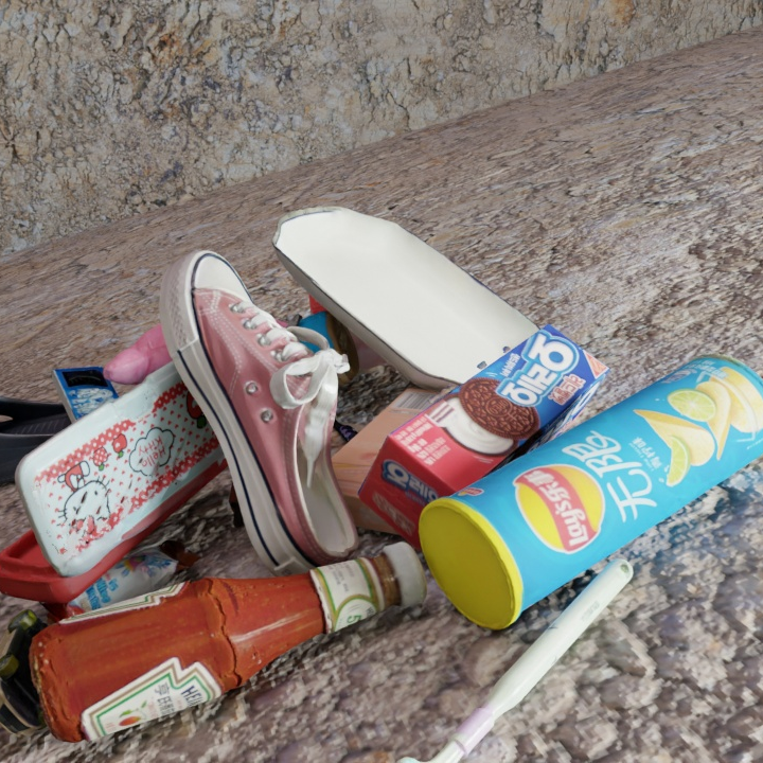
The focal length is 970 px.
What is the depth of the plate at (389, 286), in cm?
81.9
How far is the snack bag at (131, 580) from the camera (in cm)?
62.0
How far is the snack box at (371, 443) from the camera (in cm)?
67.2
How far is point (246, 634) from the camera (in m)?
0.479
